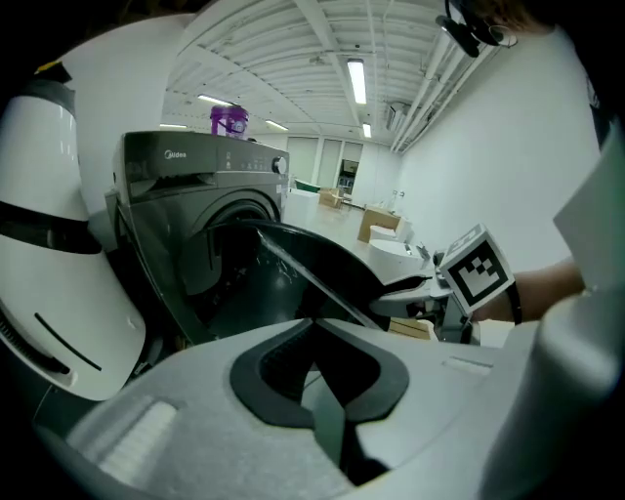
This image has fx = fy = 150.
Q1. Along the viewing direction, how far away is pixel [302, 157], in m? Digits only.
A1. 5.24

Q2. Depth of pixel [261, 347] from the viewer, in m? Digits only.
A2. 0.07

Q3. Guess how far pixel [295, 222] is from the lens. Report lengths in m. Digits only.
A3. 3.13

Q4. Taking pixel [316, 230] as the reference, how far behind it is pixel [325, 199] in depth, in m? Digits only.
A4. 1.80

